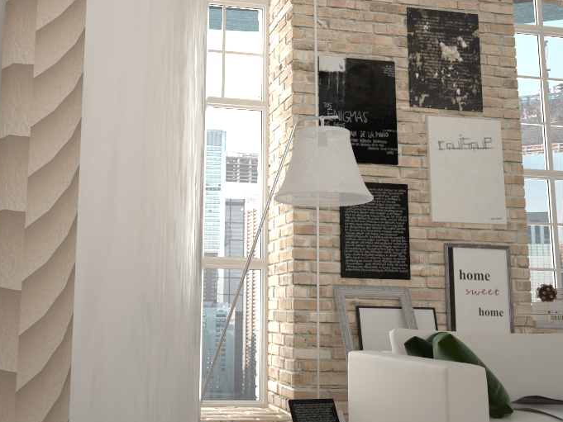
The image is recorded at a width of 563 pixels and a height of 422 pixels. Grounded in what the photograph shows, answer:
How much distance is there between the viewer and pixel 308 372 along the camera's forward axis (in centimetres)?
505

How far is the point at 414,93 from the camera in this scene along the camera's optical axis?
5.53 metres

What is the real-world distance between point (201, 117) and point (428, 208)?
5356mm

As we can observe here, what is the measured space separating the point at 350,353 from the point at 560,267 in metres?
3.18

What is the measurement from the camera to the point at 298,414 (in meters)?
4.17

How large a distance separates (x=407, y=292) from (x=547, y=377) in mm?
1406

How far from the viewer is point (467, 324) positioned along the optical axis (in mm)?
5404

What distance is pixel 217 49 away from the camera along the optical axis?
5.89 meters

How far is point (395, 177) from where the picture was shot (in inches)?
213

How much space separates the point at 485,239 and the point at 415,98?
114cm

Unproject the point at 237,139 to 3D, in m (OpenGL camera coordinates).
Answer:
(-0.35, 0.57, -5.84)

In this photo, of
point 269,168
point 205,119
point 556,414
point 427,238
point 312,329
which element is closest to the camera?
point 205,119

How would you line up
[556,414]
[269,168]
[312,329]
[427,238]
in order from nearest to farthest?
[556,414] → [312,329] → [427,238] → [269,168]

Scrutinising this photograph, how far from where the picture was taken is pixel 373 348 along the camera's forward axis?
511 cm

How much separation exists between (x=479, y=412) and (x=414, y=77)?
309 centimetres

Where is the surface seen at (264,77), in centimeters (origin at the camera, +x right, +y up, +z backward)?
(-14, 109, -595)

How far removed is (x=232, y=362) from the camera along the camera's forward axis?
560 centimetres

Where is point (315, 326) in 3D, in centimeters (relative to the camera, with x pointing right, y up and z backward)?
(22, -78, -510)

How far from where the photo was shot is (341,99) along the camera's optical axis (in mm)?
5348

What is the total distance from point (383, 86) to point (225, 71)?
4.22 feet

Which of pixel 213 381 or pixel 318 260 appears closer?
pixel 318 260
